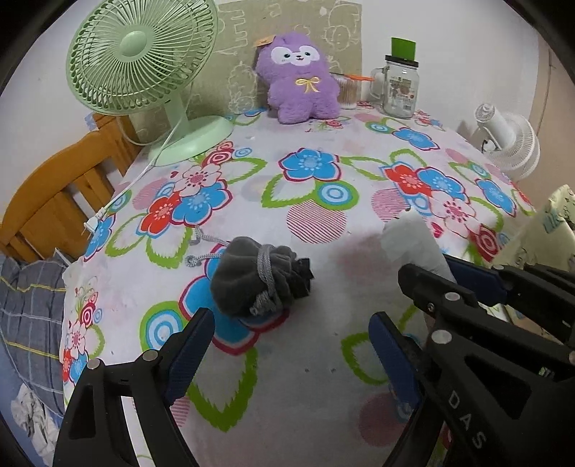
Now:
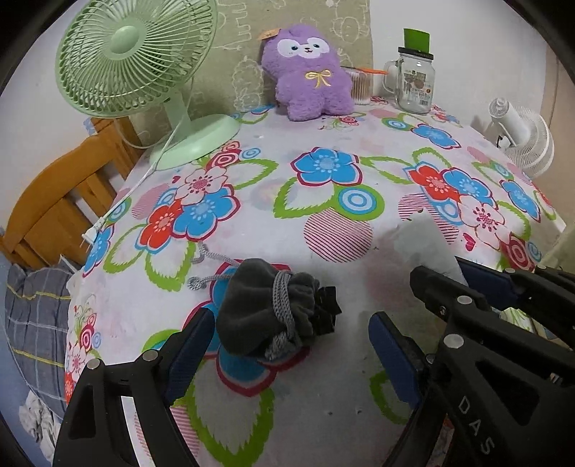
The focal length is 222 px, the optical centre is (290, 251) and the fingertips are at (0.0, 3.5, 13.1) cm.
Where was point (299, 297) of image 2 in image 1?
[279, 263]
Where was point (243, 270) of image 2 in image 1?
[233, 245]
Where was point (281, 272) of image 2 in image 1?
[265, 246]
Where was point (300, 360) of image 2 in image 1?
[280, 323]
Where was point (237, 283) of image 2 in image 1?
[228, 254]
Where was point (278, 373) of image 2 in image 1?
[261, 334]
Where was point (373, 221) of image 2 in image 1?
[347, 210]
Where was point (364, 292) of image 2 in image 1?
[336, 268]
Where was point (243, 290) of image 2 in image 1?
[233, 258]
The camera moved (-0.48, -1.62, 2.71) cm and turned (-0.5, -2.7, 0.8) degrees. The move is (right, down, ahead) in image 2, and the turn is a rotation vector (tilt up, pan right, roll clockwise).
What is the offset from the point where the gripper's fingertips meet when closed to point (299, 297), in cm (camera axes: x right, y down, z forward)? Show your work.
Match in image 1: (279, 263)
Lens distortion: small
Corrected for the turn = (279, 263) rotated by (0.5, 2.7, -0.8) degrees = (290, 261)
Parallax in y = 261 - 297 = -36 px
Pixels from centre = 261 - 251 = 10 px
Depth = (focal length * move down - pixels from centre * move ahead) / parallax = (222 * (-1.62) - 10 * 2.71) / (-36) = (-359.64 - 27.1) / (-36) = -386.74 / (-36) = 10.7 cm
Right of the camera = (x - centre x) * depth / focal length = (299 - 290) * 10.7 / 222 = 0.4 cm
Down from the camera = (y - centre y) * depth / focal length = (297 - 251) * 10.7 / 222 = 2.2 cm
Offset = (right, down, depth) - fingertips = (0.4, 2.2, 10.7) - (0.0, 3.5, 13.1) = (0.4, -1.3, -2.4) cm
Between the fingers? maybe
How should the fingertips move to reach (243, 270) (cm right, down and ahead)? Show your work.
Match in image 1: (233, 245)
Lens distortion: small
Corrected for the turn = (233, 245) rotated by (0.5, 2.7, -0.8) degrees = (244, 244)
Parallax in y = 244 - 270 = -26 px
Pixels from centre = 244 - 251 = -7 px
Depth = (focal length * move down - pixels from centre * move ahead) / parallax = (222 * (-1.62) - (-7) * 2.71) / (-26) = (-359.64 - (-18.97)) / (-26) = -340.67 / (-26) = 13.1 cm
Right of the camera = (x - centre x) * depth / focal length = (243 - 290) * 13.1 / 222 = -2.8 cm
Down from the camera = (y - centre y) * depth / focal length = (270 - 251) * 13.1 / 222 = 1.1 cm
Offset = (right, down, depth) - fingertips = (-2.8, 1.1, 13.1) - (0.0, 3.5, 13.1) = (-2.8, -2.4, 0.0) cm
Between the fingers? no
